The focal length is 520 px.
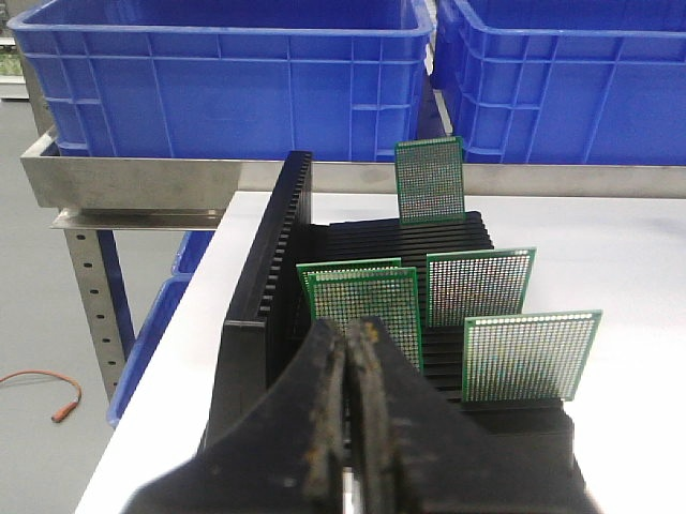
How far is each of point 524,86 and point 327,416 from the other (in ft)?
1.76

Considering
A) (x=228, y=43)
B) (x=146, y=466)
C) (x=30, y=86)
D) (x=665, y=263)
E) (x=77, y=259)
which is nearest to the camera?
(x=146, y=466)

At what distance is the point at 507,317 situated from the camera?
0.809ft

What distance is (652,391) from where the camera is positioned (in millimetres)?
343

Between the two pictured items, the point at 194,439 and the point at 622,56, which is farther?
the point at 622,56

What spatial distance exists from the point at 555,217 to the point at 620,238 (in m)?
0.07

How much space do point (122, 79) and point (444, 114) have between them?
0.40 metres

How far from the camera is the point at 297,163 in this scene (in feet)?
1.45

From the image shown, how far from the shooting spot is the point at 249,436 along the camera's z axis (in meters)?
0.07

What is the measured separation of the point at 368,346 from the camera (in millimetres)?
108

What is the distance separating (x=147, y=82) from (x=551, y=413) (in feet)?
1.60

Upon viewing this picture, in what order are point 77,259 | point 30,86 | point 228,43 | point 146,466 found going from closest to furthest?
1. point 146,466
2. point 228,43
3. point 30,86
4. point 77,259

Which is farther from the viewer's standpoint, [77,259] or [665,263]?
[77,259]

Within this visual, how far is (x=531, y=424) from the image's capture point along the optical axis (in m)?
0.27

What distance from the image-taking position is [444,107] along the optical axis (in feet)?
2.42

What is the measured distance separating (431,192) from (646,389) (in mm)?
224

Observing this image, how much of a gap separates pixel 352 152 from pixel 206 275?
234 millimetres

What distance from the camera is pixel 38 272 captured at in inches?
70.97

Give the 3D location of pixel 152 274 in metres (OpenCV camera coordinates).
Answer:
(-0.627, 0.136, 1.732)

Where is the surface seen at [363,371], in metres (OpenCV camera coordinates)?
(0.004, 0.026, 0.101)

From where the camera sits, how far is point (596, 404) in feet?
1.09

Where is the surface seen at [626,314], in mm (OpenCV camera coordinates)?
(221, 63, 415)

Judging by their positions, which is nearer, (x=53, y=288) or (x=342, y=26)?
(x=342, y=26)
